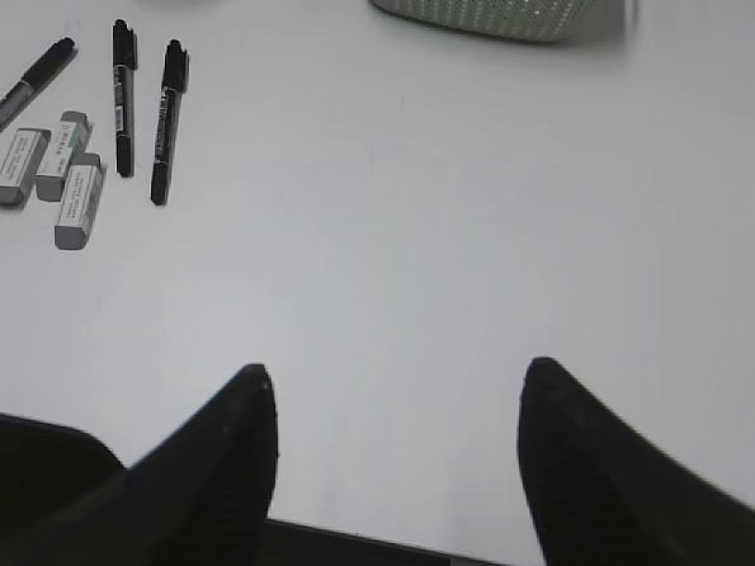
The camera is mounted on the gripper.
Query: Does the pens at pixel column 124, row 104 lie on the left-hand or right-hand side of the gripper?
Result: Easy: left.
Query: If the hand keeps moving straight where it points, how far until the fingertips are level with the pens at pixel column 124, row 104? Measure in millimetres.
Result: 332 millimetres in the pointing direction.
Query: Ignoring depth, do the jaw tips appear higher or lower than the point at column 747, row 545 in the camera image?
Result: In the camera image, the jaw tips appear higher than the point at column 747, row 545.
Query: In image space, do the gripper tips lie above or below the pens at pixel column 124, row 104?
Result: In the picture, the gripper tips are below the pens at pixel column 124, row 104.
